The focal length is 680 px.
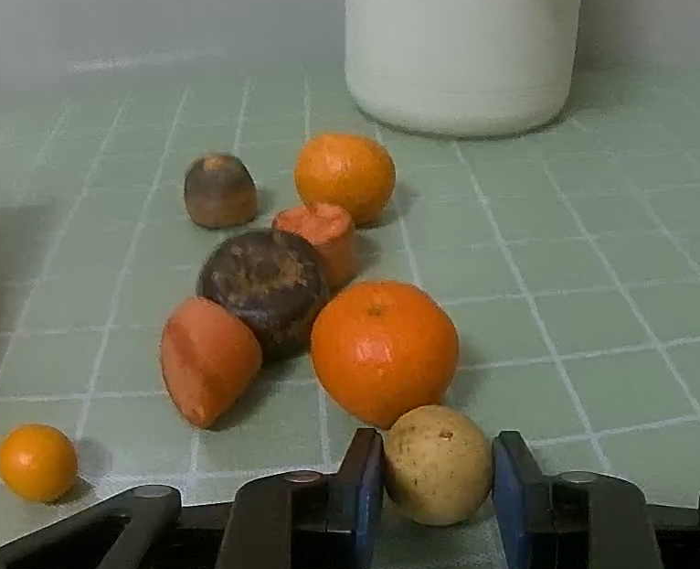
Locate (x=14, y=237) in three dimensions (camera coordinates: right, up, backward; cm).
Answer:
(-15.5, 2.1, -28.7)

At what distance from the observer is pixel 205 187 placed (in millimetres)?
274

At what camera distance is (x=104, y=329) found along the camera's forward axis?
0.233m

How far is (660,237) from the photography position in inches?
10.55

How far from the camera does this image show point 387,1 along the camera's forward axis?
0.319m

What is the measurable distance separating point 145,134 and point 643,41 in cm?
35.1

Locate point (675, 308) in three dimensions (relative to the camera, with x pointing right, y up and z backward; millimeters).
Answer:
(118, -9, -228)

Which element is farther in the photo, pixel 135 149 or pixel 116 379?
pixel 135 149

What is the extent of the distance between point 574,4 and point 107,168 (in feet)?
0.854

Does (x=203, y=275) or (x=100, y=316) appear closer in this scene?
(x=203, y=275)

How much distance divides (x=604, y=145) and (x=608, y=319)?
0.150m

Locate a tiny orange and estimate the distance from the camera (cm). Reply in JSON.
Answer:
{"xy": [36, 462], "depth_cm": 16.3}

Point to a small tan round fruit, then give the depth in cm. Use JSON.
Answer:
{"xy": [438, 464], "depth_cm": 13.8}

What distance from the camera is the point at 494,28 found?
1.021ft

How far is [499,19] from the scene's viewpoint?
309mm

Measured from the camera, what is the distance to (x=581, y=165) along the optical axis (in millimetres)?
323

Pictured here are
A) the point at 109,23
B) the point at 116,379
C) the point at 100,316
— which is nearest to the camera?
the point at 116,379

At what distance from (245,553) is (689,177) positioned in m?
0.305

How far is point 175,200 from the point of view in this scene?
306 mm
